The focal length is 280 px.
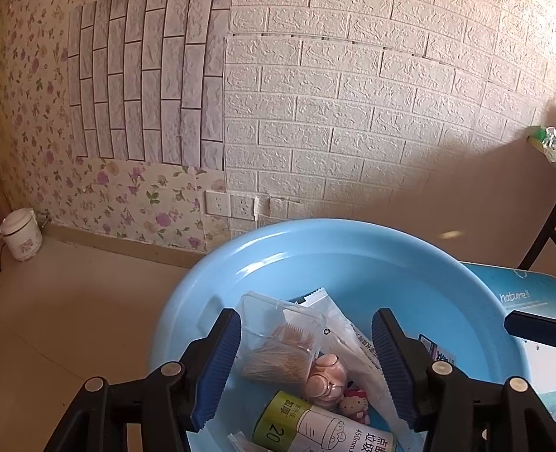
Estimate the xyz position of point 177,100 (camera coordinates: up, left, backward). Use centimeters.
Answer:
(36.8, 30.1, -72.1)

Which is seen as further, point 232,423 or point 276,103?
point 276,103

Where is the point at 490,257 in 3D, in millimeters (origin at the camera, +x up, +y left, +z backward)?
(-107, -780, -807)

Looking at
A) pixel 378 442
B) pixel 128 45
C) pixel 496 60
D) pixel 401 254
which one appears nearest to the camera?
pixel 378 442

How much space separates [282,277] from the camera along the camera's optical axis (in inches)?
9.67

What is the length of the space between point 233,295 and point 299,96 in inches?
23.70

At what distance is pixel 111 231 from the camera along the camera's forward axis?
1.085 m

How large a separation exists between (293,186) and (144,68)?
23.56 inches

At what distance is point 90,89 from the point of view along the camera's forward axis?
723 millimetres

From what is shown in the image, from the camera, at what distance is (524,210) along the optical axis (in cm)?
67.3

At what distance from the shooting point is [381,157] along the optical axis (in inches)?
28.10

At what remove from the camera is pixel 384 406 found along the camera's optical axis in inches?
6.55

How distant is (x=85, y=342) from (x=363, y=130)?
122.7 cm

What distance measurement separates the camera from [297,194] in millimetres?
831

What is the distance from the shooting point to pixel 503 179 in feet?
2.115

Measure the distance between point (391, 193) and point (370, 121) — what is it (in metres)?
0.228

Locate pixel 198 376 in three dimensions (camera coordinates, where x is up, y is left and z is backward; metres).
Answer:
(-0.045, 0.025, -0.073)

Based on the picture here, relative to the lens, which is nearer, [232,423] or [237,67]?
[232,423]

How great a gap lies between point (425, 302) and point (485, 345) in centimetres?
7.4

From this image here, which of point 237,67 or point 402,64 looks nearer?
point 402,64

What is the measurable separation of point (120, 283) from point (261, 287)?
1080mm

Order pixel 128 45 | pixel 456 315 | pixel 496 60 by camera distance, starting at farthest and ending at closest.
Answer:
pixel 128 45 → pixel 496 60 → pixel 456 315

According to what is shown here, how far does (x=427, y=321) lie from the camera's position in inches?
8.67
